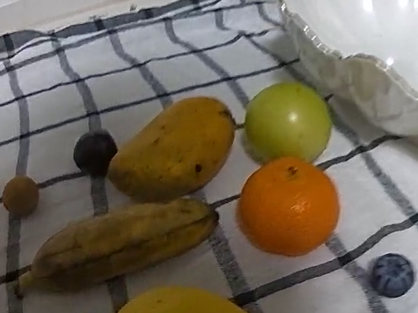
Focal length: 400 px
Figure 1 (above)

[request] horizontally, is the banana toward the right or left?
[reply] left
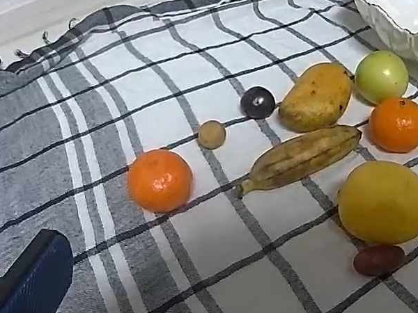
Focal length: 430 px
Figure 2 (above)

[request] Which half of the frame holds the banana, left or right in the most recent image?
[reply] right
